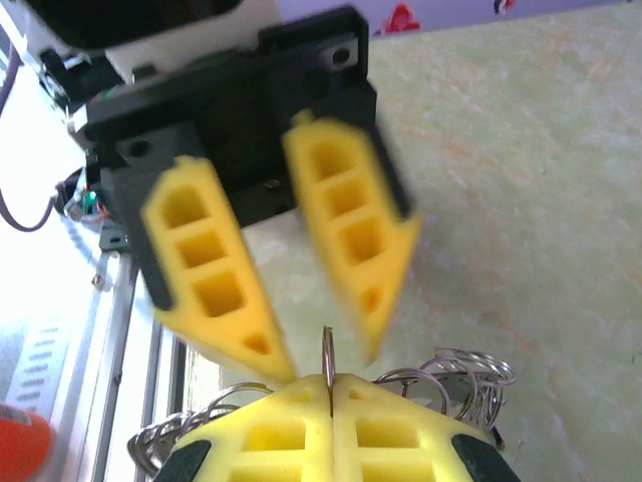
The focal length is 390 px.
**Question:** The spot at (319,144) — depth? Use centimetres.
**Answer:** Somewhere near 10.6 centimetres.

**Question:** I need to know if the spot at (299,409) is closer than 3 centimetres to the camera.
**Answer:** no

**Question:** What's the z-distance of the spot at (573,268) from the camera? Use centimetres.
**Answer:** Looks like 33.0 centimetres.

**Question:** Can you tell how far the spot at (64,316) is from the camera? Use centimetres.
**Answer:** It's roughly 33.9 centimetres from the lens.

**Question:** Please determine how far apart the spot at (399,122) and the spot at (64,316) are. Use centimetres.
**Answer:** Somewhere around 39.6 centimetres.

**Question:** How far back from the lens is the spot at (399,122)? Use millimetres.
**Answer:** About 459 millimetres.

